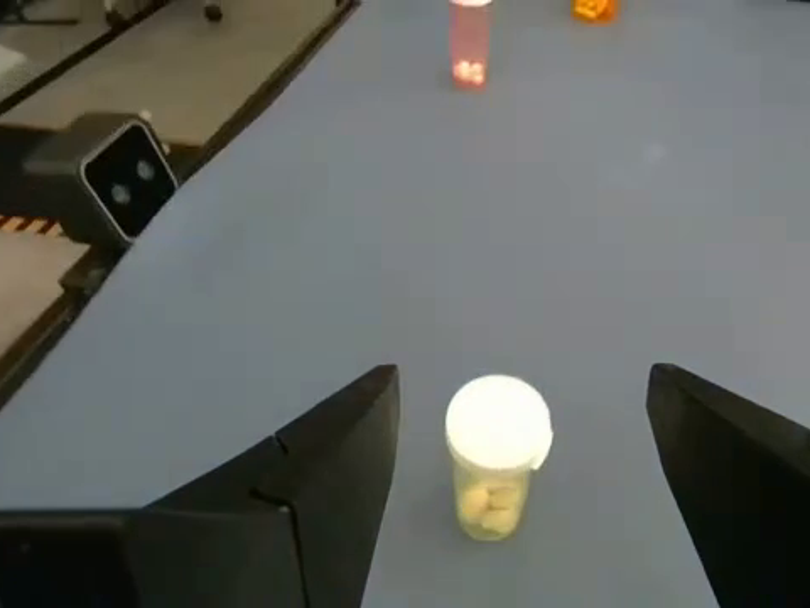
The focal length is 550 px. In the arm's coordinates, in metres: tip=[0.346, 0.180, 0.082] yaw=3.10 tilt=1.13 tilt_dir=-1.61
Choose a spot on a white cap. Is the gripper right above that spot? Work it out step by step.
White cap: at (498, 446)
Spot straight below the gripper: (529, 471)
Error right in the picture ≈ -0.007 m
Error up in the picture ≈ 0.005 m
Picture right, in the arm's axes = (cos(yaw), sin(yaw)) = (cos(3.10), sin(3.10)) = (-0.999, 0.042)
Picture up, in the arm's axes = (-sin(yaw), cos(yaw)) = (-0.042, -0.999)
Move = error right × picture right + error up × picture up = -0.007 × (-0.999, 0.042) + 0.005 × (-0.042, -0.999) = (0.007, -0.005) m
New position = tip + move = (0.346, 0.180) + (0.007, -0.005) = (0.353, 0.175) m
Distance to move = √(0.007² + (-0.005)²) = 0.009 m
Lined up (within 0.02 m)? 0.009 < 0.02, so yes
